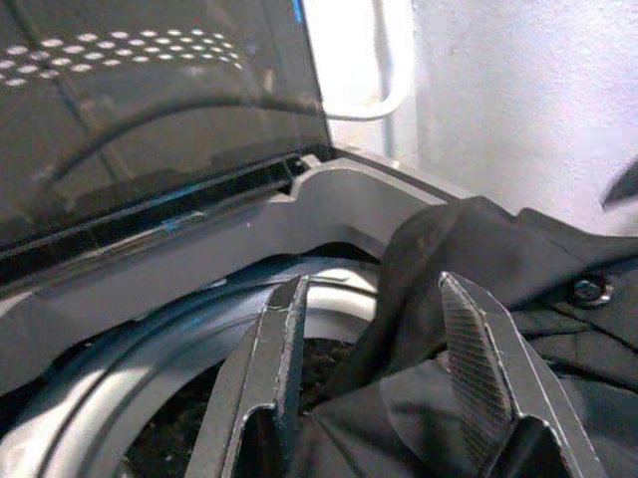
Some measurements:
Input: Taking the surface at (232, 462) as the reference, how far behind it is the surface at (105, 428) in depth?
[A] 11.9 centimetres
[B] 32.4 centimetres
[C] 7.2 centimetres
[D] 19.6 centimetres
Output: B
Input: Along the viewing direction, how far away is the surface at (457, 207)?
[A] 17.3 centimetres
[B] 25.6 centimetres
Output: B
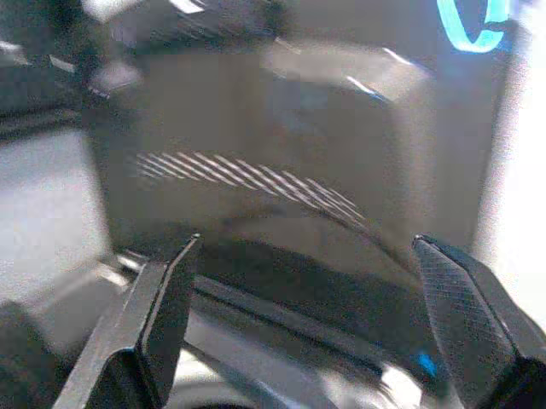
Input: Along the viewing direction, how far away is the surface at (302, 13)?
[A] 25.8 centimetres
[B] 7.2 centimetres
[C] 48.8 centimetres
[D] 13.6 centimetres
Output: A
